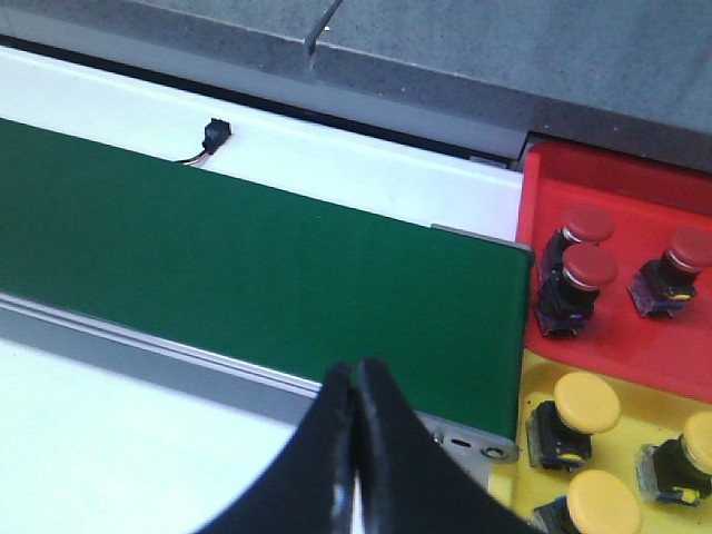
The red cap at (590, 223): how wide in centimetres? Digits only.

3.6

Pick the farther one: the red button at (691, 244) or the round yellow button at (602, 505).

red button

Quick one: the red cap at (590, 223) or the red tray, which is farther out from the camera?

red tray

